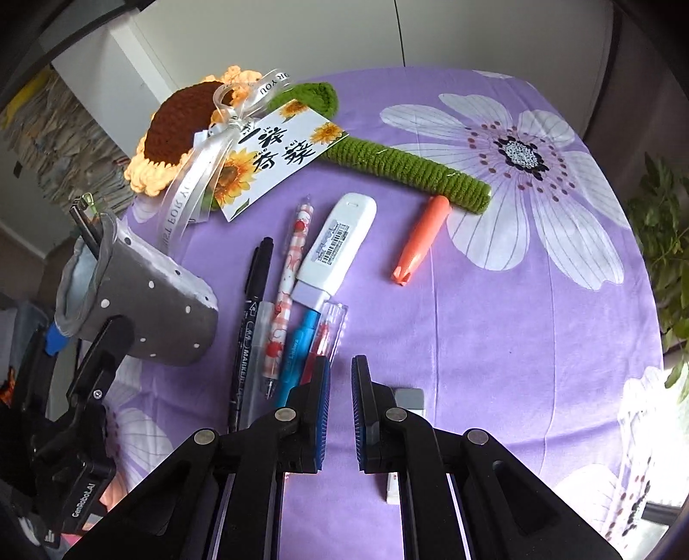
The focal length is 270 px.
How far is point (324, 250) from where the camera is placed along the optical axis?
0.500 feet

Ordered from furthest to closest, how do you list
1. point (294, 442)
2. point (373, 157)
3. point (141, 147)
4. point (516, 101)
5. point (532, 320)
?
point (141, 147)
point (516, 101)
point (373, 157)
point (532, 320)
point (294, 442)

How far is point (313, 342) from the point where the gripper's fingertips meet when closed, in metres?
0.024

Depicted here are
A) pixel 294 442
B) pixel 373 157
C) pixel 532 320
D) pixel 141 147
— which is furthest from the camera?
pixel 141 147

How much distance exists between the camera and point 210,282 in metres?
0.182

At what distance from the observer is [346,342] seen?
14.6cm

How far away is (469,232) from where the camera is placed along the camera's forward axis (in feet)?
0.508

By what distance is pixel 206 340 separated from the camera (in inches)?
6.20

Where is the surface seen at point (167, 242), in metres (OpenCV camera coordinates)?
(-0.142, -0.042, 0.180)

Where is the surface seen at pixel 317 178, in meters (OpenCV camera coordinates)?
(-0.020, -0.092, 0.197)

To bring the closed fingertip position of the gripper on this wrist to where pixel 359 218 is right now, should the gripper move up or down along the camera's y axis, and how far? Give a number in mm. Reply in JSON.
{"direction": "up", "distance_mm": 82}

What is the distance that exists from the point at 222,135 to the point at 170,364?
0.582ft

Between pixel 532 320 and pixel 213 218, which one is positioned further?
pixel 213 218

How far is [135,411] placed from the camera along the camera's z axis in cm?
15.5

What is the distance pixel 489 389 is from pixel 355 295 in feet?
0.305

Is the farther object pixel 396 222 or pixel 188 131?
pixel 188 131

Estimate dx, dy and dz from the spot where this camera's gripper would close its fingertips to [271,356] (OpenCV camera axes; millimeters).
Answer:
(-41, -2, 15)

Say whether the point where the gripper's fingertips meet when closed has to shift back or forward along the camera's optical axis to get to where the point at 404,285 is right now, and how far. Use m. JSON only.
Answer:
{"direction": "forward", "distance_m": 0.022}

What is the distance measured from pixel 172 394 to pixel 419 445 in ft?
0.571

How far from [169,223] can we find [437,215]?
0.195 meters

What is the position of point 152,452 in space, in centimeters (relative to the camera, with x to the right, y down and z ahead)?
(-14.8, 12.3, 14.0)

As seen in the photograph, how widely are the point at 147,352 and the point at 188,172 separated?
134 mm

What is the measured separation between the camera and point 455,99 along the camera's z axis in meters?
0.214

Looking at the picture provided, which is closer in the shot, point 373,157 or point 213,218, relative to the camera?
point 373,157

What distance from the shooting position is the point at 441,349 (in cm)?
13.3

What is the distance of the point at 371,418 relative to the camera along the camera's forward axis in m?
0.075

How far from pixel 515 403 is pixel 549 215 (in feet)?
0.448
